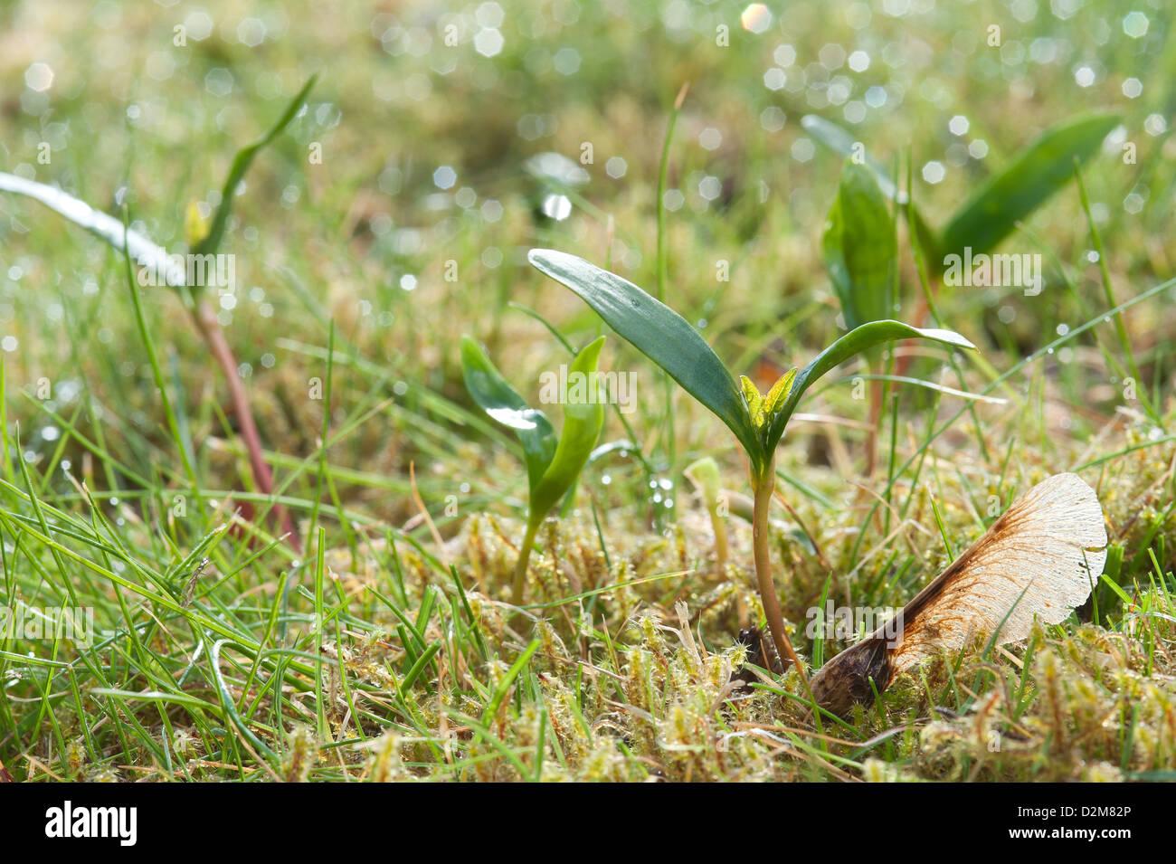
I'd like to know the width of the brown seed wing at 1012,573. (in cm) 1.2 centimeters
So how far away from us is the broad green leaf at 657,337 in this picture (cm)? 13.7 centimeters
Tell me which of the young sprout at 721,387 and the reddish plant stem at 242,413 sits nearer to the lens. The young sprout
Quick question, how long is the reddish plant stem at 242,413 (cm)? 4.1 centimeters
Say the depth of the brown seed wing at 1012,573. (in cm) 13.8 centimeters
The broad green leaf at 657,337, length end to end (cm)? 3.3 centimeters
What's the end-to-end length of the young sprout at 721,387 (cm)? 5.5 centimeters
